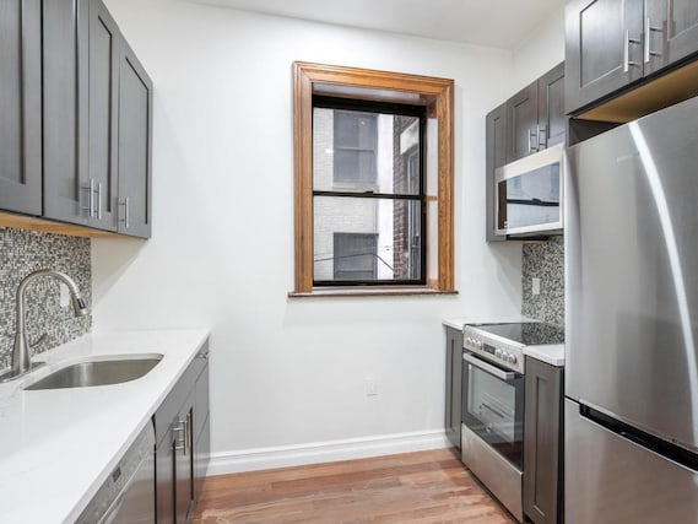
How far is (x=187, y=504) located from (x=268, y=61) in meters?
2.47

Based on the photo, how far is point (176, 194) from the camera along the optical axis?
2.44m

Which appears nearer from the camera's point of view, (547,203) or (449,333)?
(547,203)

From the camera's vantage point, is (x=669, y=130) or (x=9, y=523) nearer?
(x=9, y=523)

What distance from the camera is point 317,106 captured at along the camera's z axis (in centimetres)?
281

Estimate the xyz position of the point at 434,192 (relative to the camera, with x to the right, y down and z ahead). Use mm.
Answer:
(619, -502, 2819)

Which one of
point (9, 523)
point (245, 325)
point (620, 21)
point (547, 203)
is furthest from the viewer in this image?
point (245, 325)

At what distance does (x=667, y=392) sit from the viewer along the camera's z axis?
1.20 metres

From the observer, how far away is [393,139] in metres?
2.99

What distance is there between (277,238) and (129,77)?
3.71 ft

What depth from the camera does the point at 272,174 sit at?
253 centimetres

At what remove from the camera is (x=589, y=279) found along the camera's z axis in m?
1.53

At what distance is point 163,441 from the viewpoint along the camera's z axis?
139 centimetres

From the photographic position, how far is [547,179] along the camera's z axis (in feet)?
6.80

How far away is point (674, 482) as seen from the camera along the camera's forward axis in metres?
1.19

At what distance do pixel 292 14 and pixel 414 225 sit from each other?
63.3 inches

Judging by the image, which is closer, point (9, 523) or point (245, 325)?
point (9, 523)

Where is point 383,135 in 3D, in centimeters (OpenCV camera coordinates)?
(26, -95, 297)

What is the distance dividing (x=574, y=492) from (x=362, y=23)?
282 cm

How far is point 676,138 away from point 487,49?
203 centimetres

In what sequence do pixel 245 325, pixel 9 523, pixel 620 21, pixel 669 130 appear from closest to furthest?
pixel 9 523, pixel 669 130, pixel 620 21, pixel 245 325

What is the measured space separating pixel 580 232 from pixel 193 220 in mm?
2092

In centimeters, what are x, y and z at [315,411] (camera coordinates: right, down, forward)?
(-22, 99, 261)
